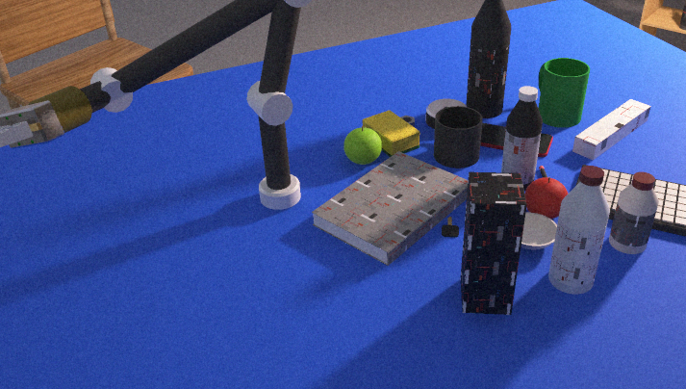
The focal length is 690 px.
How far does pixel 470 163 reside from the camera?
128.0 centimetres

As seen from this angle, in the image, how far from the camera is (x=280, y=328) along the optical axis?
977mm

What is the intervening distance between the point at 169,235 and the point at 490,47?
0.694m

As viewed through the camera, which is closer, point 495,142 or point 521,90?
point 521,90

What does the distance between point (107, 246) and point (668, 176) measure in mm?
977

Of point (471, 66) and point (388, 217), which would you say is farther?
point (471, 66)

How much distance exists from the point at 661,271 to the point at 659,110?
1.659 ft

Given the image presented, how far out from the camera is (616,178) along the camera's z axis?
1205 millimetres

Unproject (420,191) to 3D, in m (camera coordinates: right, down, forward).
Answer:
(0.133, -0.006, 1.181)

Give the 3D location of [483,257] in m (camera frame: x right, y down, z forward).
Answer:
(0.187, 0.084, 0.923)

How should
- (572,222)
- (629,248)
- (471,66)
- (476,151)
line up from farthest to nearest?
(471,66), (476,151), (629,248), (572,222)

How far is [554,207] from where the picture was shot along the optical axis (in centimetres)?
111.1

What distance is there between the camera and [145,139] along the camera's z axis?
141.0cm

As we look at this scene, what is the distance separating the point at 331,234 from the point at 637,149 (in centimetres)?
61.6

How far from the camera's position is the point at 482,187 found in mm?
898

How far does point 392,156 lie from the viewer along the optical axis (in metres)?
1.271

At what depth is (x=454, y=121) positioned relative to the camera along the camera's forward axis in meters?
1.316
